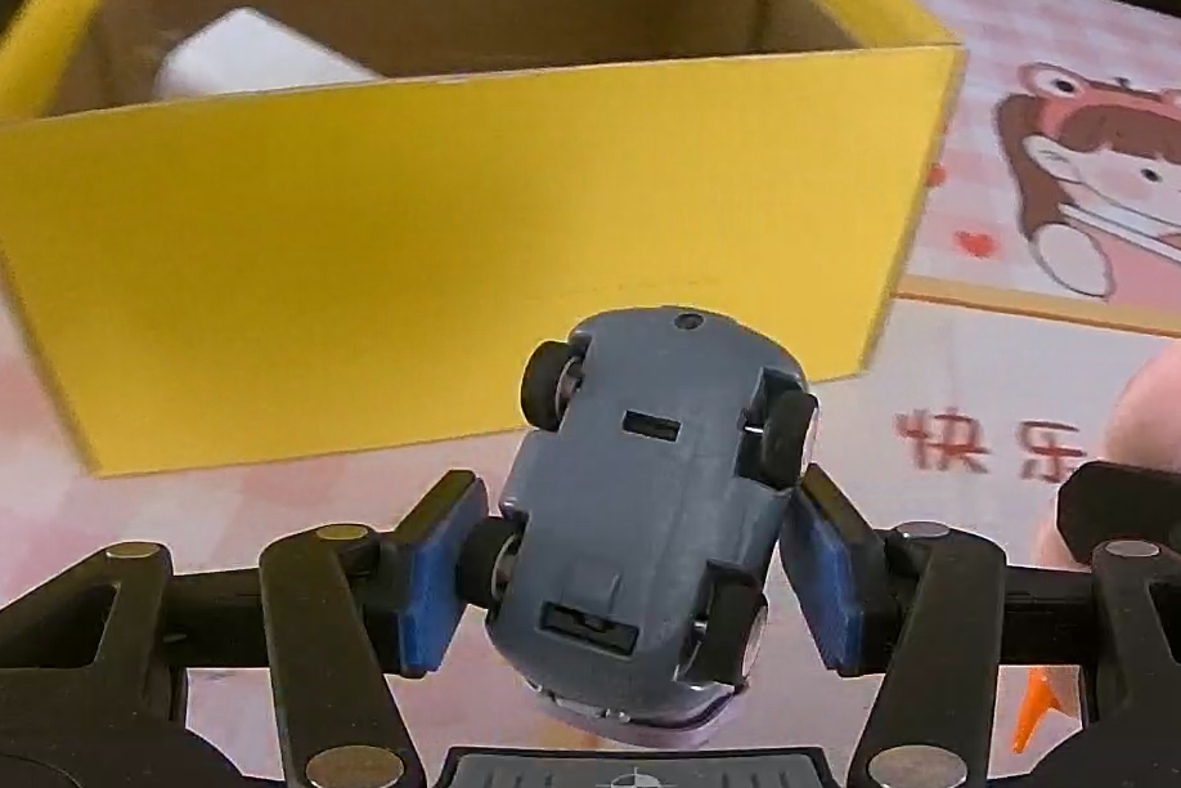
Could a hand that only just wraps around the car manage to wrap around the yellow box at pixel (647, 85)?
no
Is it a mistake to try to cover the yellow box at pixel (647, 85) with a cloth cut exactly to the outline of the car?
yes
